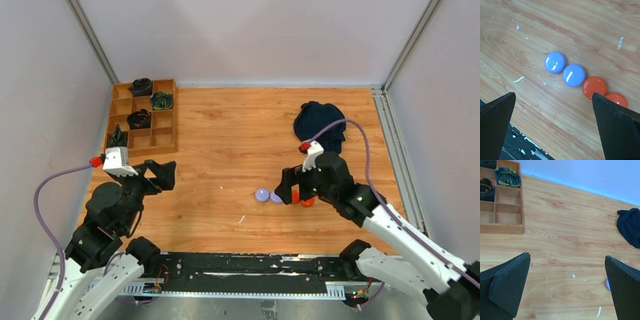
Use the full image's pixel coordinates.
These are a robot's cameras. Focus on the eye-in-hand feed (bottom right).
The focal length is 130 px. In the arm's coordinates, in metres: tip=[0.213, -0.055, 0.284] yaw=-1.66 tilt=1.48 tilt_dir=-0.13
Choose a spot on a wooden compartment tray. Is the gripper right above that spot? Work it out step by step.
Wooden compartment tray: pixel (491, 228)
Where the gripper would land: (531, 299)
Offset right in the picture: about -0.156 m
Offset up in the picture: about 0.179 m
Picture right, in the arm's axes = (cos(yaw), sin(yaw)) = (cos(-1.66), sin(-1.66)) = (-0.089, -0.996)
Picture up, in the arm's axes = (-sin(yaw), cos(yaw)) = (0.996, -0.089)
Move = offset right * picture right + offset up * picture up = -0.156 * (-0.089, -0.996) + 0.179 * (0.996, -0.089) = (0.192, 0.139) m
Goal = tip + move = (0.213, -0.055) + (0.192, 0.139) = (0.405, 0.084) m
Distance to move = sqrt(0.192^2 + 0.139^2) = 0.237 m
Lined up (within 0.02 m)? 0.237 >= 0.02, so no
